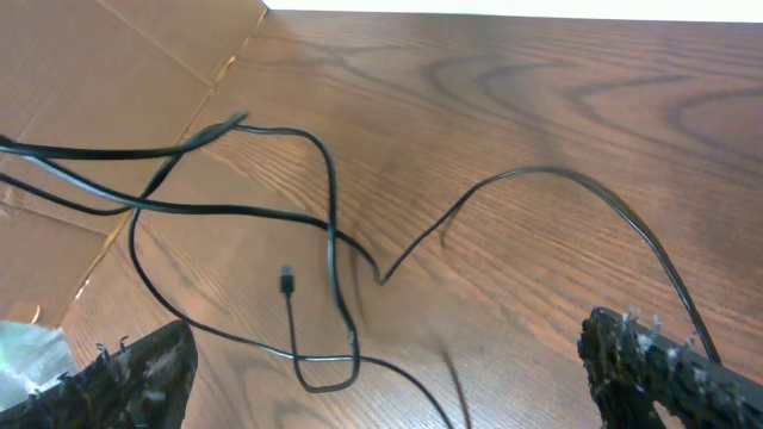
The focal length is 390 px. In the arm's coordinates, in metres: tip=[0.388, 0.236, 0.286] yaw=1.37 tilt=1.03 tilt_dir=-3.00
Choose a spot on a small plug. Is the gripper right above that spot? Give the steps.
Small plug: at (287, 272)
Where the gripper would land: (550, 408)
Offset right in the image ≈ -0.297 m
Offset up in the image ≈ 0.168 m
Image right, in the arm's axes = (cos(yaw), sin(yaw)) = (cos(1.37), sin(1.37)) = (0.199, 0.980)
Image up, in the arm's axes = (-sin(yaw), cos(yaw)) = (-0.980, 0.199)
Move = offset right × image right + offset up × image up = -0.297 × (0.199, 0.980) + 0.168 × (-0.980, 0.199) = (-0.224, -0.258) m
Goal = tip + move = (0.388, 0.236) + (-0.224, -0.258) = (0.164, -0.022) m
Distance to move = √((-0.224)² + (-0.258)²) = 0.342 m
Lined up (within 0.02 m)? 0.342 ≥ 0.02, so no
